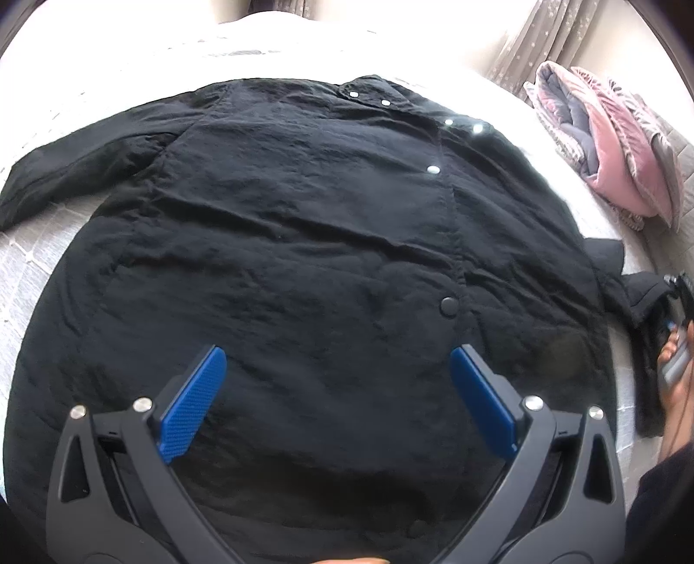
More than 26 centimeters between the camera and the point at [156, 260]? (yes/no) no
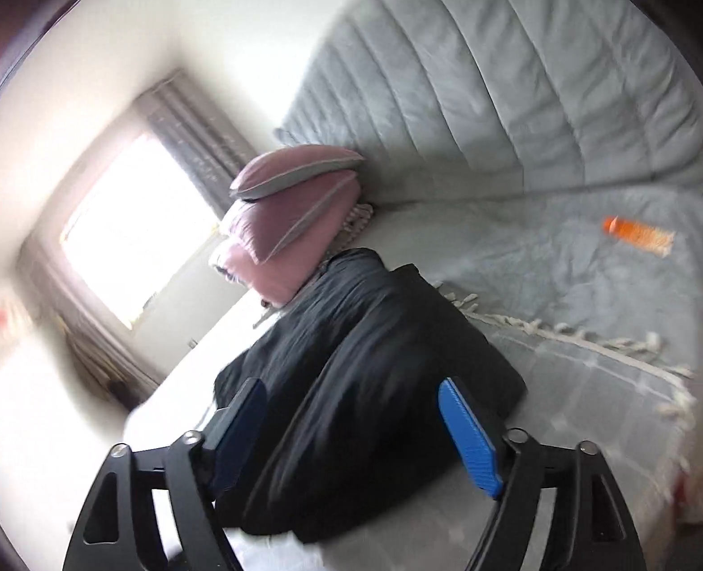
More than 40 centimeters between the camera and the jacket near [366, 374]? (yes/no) no
